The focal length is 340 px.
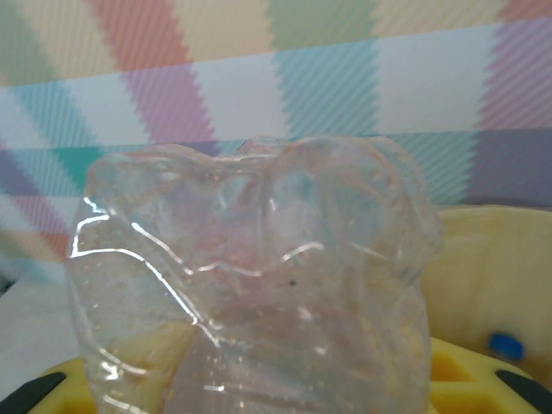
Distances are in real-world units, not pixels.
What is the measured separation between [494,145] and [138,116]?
0.372 m

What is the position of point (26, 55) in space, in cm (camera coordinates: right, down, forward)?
(-27.8, -17.3, 38.0)

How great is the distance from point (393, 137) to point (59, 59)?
14.53 inches

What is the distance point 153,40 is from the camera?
32.7cm

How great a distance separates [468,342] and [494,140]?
22.9cm

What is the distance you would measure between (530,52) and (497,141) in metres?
0.075

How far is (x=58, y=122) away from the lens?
435 mm

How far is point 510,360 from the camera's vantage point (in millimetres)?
339

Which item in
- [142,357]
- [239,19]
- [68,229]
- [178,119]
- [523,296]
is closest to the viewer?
[142,357]

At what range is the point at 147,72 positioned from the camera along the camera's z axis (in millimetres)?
352

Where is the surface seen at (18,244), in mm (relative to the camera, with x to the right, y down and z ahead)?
(-520, 75, 689)

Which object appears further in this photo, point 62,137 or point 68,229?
point 68,229

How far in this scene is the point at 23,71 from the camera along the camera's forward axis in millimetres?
395

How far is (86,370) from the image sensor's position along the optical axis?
6.4 cm

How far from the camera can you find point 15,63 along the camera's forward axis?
0.392m

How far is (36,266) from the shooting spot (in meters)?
0.732

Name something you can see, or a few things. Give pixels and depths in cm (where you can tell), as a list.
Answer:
- blue cap (506, 346): 33.9 cm
- clear crumpled plastic bottle (260, 285)

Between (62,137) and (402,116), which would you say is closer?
(402,116)
